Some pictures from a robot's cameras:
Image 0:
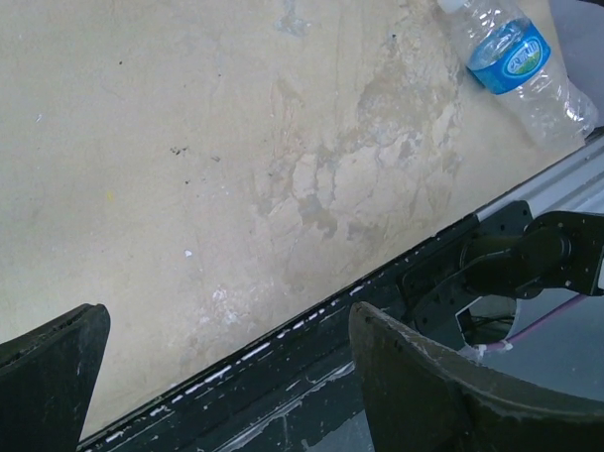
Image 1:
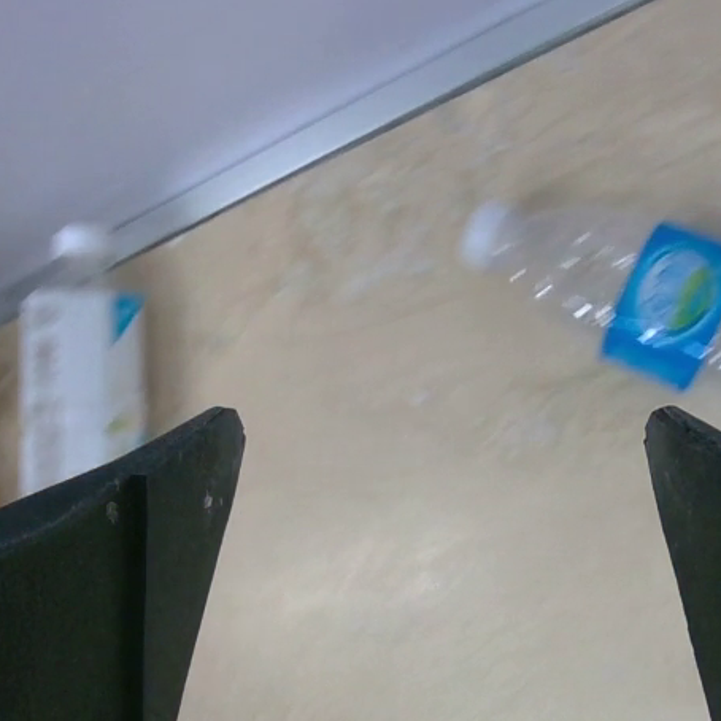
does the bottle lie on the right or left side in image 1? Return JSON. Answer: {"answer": "right"}
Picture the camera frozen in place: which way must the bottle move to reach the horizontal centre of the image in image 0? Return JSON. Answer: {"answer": "left"}
